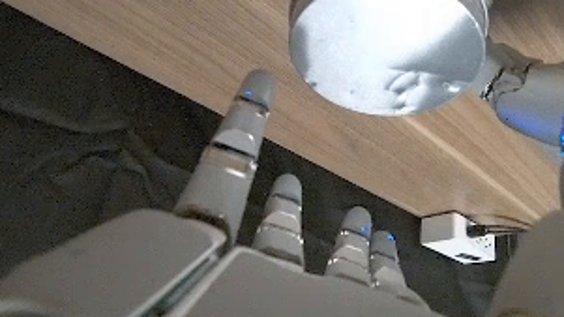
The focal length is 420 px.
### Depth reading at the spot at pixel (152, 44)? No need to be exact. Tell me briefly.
In camera coordinates, the spot at pixel (152, 44) has a depth of 39 cm.

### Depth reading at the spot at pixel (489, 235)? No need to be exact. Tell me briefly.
In camera coordinates, the spot at pixel (489, 235) has a depth of 64 cm.

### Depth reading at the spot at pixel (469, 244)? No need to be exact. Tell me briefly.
In camera coordinates, the spot at pixel (469, 244) has a depth of 63 cm.

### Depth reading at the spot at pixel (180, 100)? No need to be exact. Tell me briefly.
In camera coordinates, the spot at pixel (180, 100) has a depth of 45 cm.

